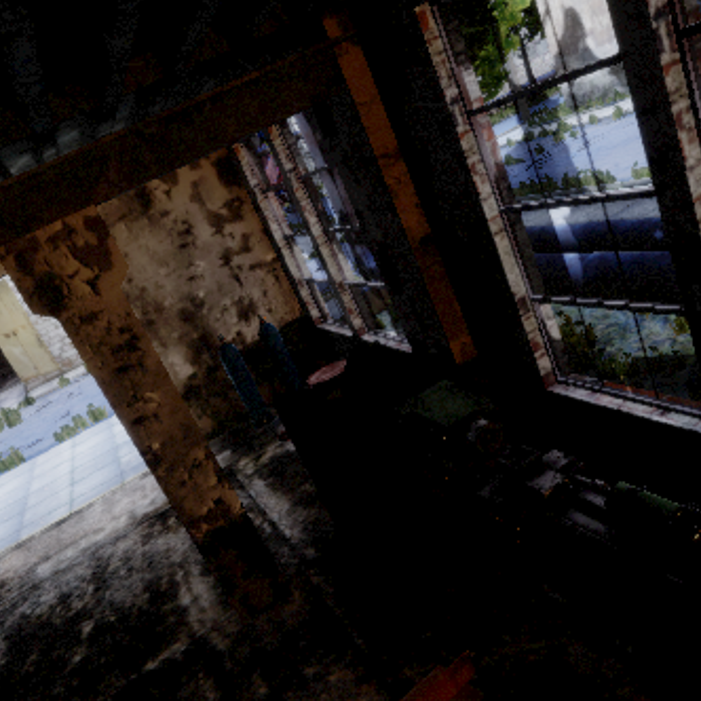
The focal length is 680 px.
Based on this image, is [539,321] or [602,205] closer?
[539,321]

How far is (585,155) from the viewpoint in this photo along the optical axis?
22829mm

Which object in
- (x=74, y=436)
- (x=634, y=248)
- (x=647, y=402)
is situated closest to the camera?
(x=647, y=402)

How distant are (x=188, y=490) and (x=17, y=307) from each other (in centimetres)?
2276

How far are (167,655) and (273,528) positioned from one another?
6.35ft

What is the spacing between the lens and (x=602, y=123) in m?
27.3

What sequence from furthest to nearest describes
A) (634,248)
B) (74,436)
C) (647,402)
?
(74,436) → (634,248) → (647,402)

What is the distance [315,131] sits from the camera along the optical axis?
1364 cm

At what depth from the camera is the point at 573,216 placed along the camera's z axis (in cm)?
1604

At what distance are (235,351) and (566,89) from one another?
29.8 m

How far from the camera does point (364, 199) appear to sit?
7435mm

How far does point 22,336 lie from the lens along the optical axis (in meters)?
26.3

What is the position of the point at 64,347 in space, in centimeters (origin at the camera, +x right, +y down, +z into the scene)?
(-1195, -4, 2811)

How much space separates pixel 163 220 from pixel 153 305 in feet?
4.46

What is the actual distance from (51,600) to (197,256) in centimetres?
572

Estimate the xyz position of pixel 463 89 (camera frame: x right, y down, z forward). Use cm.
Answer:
(84, -192, 526)

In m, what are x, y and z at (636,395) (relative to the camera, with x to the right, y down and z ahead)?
(2.15, 0.36, 5.11)

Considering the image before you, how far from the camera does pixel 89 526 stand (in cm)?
1034

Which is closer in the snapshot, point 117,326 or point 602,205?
point 117,326

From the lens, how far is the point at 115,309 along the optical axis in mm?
5516

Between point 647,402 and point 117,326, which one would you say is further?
point 117,326

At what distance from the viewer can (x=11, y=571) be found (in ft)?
32.8

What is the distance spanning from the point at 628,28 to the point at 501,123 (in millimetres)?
48499
